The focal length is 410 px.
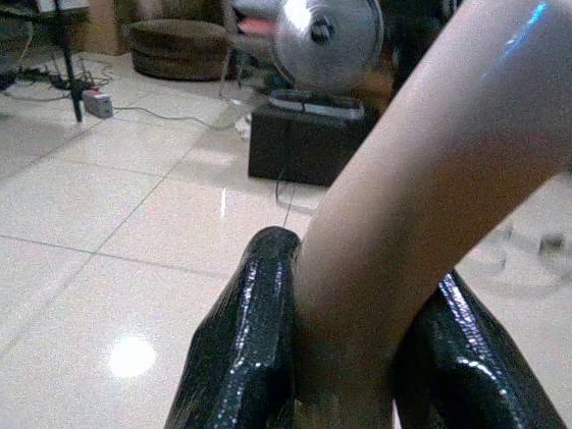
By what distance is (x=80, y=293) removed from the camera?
3.330 ft

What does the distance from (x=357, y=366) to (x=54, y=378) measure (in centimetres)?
95.9

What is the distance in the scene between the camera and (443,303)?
0.201 feet

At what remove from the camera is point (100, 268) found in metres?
1.090

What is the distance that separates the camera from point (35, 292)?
3.301 feet

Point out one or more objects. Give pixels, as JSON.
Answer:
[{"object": "beige dustpan handle", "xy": [434, 193]}, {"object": "fan", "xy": [327, 24]}]

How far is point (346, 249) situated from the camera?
60 millimetres

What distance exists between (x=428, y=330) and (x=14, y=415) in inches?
37.88

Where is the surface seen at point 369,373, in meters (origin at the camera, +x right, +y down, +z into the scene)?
(0.014, 0.026, 0.067)

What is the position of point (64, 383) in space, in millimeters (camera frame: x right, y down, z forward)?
(-440, 337, 837)

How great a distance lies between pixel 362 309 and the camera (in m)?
0.061

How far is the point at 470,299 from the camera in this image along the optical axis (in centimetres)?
6.3

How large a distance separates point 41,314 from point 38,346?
90mm

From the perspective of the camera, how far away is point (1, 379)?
0.835 meters
